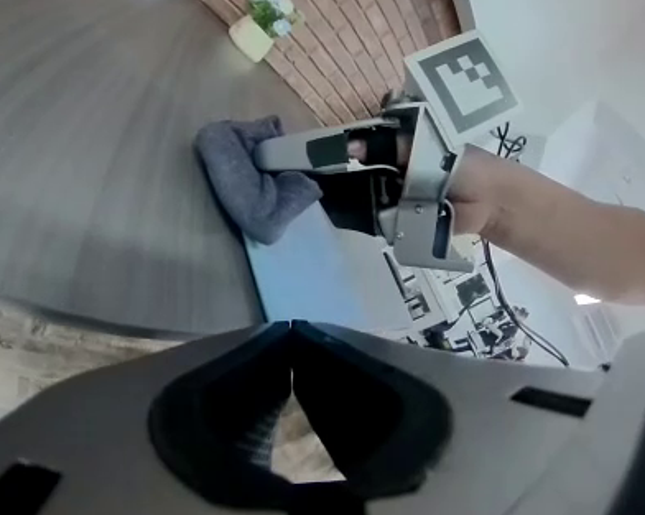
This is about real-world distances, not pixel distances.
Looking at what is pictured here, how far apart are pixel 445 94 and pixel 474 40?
0.050 metres

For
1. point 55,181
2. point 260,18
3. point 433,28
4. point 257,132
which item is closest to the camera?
point 55,181

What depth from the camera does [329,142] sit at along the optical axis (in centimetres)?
15.1

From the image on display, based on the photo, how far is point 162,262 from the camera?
4.55 inches

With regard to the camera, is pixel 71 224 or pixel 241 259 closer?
pixel 71 224

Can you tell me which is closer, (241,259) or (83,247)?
(83,247)

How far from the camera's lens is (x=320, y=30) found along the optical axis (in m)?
0.576

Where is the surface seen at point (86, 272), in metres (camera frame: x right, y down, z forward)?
(-0.098, 0.012, 0.079)

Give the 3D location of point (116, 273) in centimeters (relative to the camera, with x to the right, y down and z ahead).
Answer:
(-9.2, 1.2, 9.2)

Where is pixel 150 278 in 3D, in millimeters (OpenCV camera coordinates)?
(-83, 14, 107)

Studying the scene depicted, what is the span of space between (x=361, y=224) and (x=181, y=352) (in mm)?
183

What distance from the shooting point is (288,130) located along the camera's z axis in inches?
17.15

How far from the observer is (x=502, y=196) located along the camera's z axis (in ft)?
0.511

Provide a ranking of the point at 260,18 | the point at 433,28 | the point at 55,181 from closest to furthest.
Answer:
the point at 55,181, the point at 260,18, the point at 433,28

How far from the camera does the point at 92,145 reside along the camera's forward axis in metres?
0.094

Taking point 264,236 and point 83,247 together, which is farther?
point 264,236

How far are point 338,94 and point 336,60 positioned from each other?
5.55 inches

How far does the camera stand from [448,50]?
114 mm

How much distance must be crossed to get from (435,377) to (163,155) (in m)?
0.190

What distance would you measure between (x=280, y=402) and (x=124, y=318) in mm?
78

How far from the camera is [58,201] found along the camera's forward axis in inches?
2.87

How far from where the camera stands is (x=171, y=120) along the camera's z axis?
0.526 ft

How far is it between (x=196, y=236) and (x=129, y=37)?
0.232m
